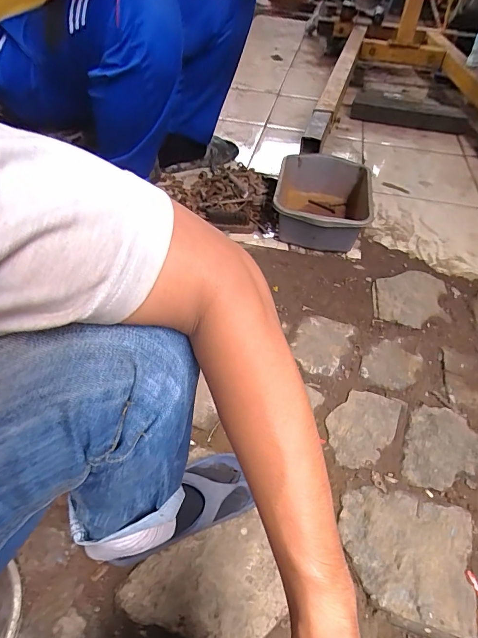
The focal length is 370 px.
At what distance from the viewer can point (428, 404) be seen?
68.7cm

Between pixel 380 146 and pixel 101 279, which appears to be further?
pixel 380 146

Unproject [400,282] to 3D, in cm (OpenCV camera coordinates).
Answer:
(40.9, -8.8, 92.4)

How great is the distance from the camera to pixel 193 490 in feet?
1.683

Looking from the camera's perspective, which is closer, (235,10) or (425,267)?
(235,10)

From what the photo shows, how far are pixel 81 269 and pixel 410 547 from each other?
58.8cm

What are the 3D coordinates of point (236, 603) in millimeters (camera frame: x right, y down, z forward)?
(-4, 386, 465)

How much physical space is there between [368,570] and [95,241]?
1.903 ft

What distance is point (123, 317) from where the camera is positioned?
0.594ft

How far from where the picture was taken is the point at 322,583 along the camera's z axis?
0.205 metres

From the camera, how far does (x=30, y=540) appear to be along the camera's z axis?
0.538 metres

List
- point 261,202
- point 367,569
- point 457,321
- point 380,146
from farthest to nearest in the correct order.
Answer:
point 380,146 → point 261,202 → point 457,321 → point 367,569

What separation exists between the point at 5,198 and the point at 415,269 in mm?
1026

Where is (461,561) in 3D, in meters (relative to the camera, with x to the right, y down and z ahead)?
(0.332, 0.362, 0.503)

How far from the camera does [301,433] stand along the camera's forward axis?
0.217 metres

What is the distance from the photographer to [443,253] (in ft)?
3.448

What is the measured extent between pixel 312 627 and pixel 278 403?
0.138 metres

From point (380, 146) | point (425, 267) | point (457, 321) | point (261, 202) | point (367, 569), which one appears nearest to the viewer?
point (367, 569)

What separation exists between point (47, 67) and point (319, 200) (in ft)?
2.517

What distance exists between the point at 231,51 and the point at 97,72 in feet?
1.698

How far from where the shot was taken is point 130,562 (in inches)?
19.46

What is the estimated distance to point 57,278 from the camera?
16.1 cm

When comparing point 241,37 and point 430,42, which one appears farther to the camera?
point 430,42
